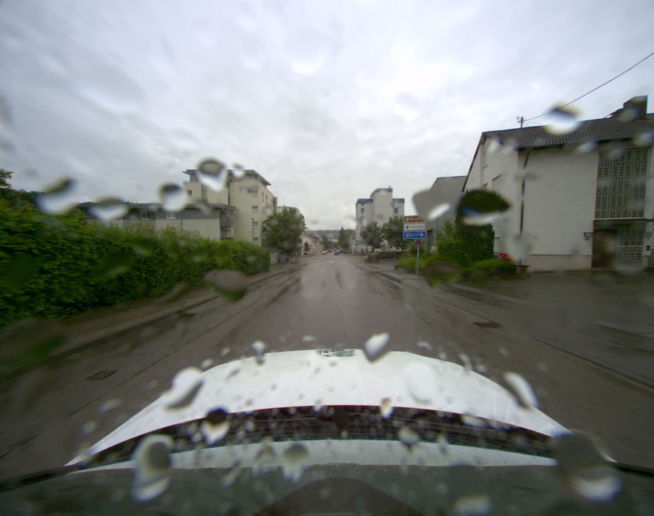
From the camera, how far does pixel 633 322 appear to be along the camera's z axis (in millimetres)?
4850

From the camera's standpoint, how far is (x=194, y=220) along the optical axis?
116 feet

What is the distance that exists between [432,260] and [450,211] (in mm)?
14672

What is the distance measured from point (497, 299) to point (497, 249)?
11.0m

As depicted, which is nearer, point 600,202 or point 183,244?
point 183,244

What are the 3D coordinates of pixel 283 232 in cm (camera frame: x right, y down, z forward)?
(-820, -413, 4180)

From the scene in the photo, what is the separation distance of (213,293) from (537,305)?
35.0ft

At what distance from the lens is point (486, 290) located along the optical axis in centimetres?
982

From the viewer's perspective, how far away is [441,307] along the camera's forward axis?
7.21 metres

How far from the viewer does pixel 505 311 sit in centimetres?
636

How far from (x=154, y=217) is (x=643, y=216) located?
4835 centimetres

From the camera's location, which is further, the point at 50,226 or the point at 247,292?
the point at 247,292

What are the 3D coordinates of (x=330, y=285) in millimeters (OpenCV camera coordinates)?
(-53, 1464, 12350)

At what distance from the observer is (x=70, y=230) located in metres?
5.67

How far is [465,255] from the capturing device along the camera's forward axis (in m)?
14.0

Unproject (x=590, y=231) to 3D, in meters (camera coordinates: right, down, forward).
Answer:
(13.78, -1.31, 13.01)

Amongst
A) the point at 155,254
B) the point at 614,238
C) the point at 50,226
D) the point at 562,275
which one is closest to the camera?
the point at 50,226

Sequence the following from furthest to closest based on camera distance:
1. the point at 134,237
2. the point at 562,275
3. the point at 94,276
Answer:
1. the point at 562,275
2. the point at 134,237
3. the point at 94,276

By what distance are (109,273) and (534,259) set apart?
1896 centimetres

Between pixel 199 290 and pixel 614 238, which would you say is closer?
pixel 199 290

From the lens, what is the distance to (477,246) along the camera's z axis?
15156 millimetres

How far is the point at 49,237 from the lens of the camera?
5.26 meters

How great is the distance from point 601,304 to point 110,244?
43.4 feet
